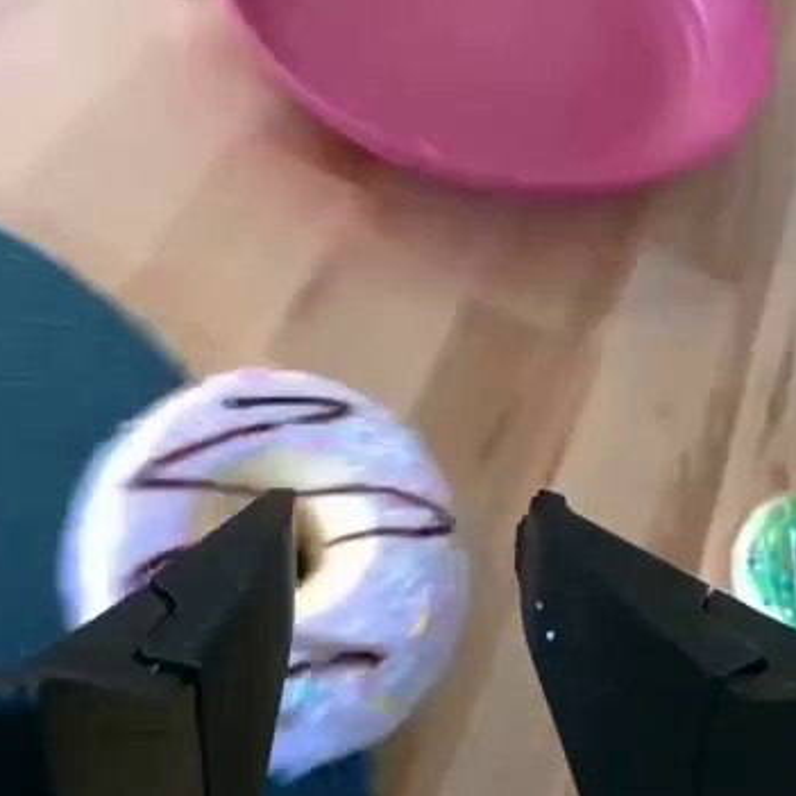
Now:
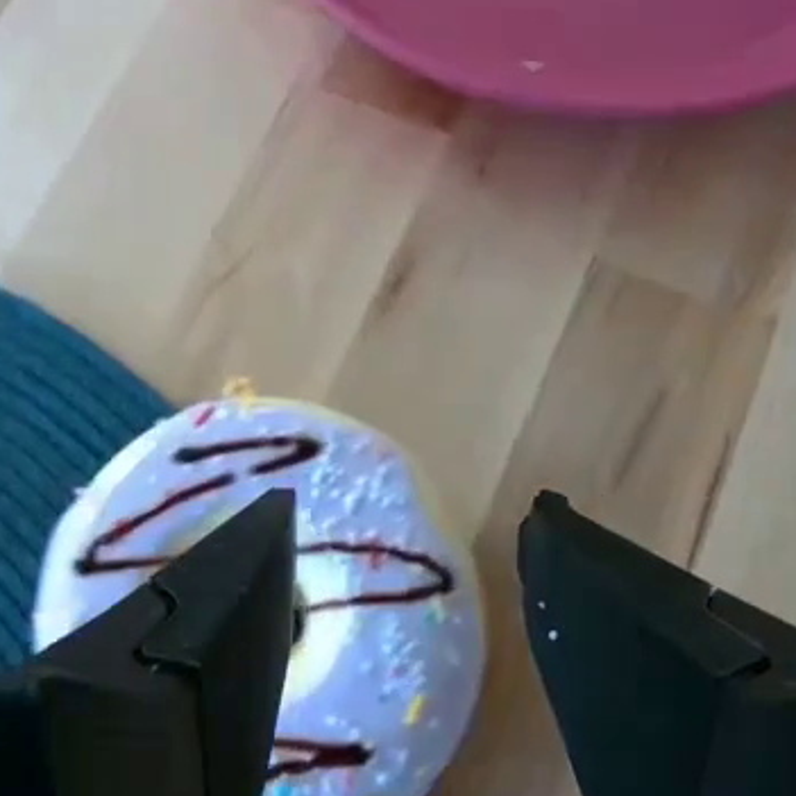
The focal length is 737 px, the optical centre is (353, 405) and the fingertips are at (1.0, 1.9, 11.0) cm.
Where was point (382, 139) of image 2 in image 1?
[304, 182]
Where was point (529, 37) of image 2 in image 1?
[428, 116]
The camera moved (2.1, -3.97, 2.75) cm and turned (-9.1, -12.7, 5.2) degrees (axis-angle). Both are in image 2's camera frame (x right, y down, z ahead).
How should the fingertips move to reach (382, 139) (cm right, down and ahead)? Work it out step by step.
Same point in image 1: (304, 182)
Lens distortion: small
With the camera's turn undone = (304, 182) rotated by (9.1, 12.7, -5.2) degrees = (443, 42)
Parallax in y = 42 − 139 = -97 px
Pixels from centre = 42 − 405 = -363 px
Depth = (focal length × move down − pixels from centre × move ahead) / parallax = (737 × (-3.97) − (-363) × 2.75) / (-97) = (-2925.89 − (-998.25)) / (-97) = -1927.64 / (-97) = 19.9 cm
Right of the camera = (x − centre x) × depth / focal length = (382 − 353) × 19.9 / 737 = 0.8 cm
Down from the camera = (y − centre y) × depth / focal length = (139 − 405) × 19.9 / 737 = -7.2 cm
Offset = (right, down, depth) − fingertips = (0.8, -7.2, 19.9) − (1.0, 1.9, 11.0) = (-0.2, -9.1, 8.9) cm
Would the fingertips close on that exact spot? no
